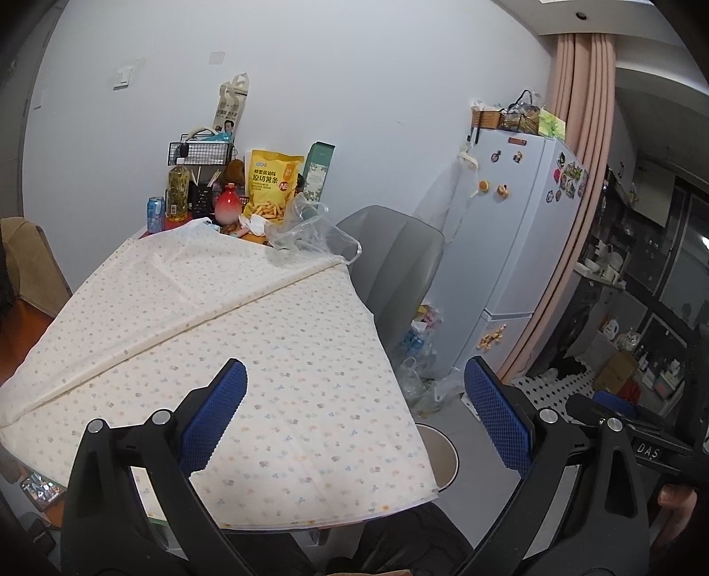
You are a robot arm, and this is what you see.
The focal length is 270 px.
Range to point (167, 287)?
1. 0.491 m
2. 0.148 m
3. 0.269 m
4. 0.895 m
1.
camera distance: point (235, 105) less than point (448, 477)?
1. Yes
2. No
2.
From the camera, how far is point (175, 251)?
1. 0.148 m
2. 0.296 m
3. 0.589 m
3.
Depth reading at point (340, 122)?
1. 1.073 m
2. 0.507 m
1.
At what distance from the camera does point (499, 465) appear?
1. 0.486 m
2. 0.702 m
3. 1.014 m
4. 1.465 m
3.
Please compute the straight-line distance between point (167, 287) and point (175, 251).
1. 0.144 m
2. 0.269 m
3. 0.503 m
1.
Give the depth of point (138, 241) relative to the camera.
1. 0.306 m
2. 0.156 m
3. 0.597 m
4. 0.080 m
3.
